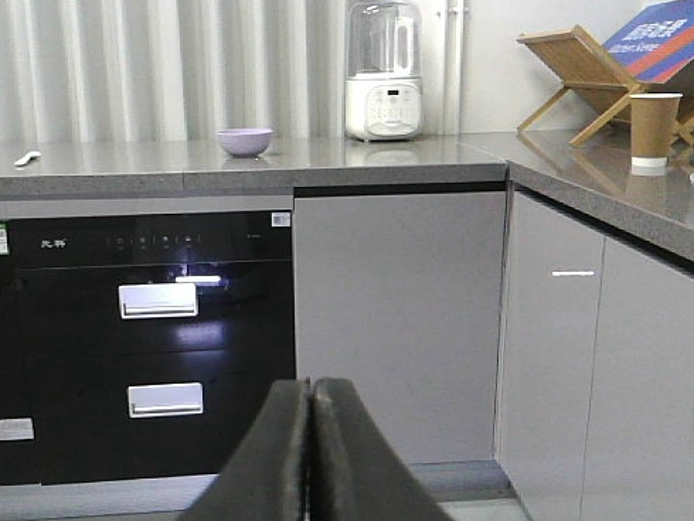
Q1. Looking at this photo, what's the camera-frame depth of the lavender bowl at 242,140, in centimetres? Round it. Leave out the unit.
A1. 157

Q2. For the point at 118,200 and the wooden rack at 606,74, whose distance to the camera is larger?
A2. wooden rack at 606,74

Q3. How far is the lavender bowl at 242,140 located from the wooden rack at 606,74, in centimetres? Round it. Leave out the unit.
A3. 85

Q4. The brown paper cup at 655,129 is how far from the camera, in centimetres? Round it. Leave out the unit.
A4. 134

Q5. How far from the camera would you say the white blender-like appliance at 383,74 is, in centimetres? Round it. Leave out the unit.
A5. 185

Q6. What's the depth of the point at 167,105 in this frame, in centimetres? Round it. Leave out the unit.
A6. 199

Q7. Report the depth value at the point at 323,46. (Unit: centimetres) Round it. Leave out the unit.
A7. 201

